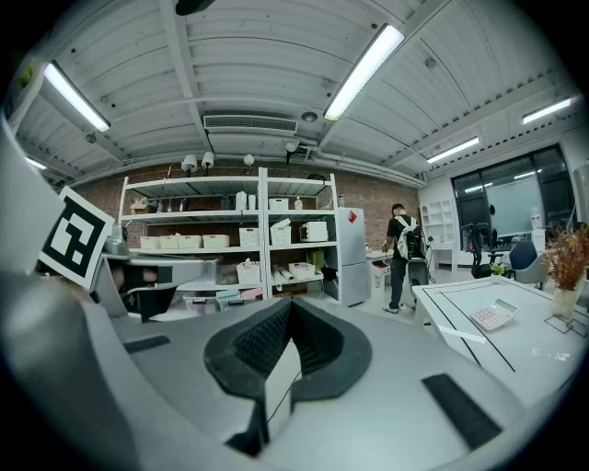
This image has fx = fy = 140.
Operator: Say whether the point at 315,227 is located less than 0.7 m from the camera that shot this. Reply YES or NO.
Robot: NO
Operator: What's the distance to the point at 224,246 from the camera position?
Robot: 1.49 m
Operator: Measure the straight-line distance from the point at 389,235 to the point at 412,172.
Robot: 3.24 m
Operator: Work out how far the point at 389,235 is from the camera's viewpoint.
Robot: 1.66 m
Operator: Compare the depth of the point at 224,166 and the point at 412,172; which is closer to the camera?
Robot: the point at 224,166
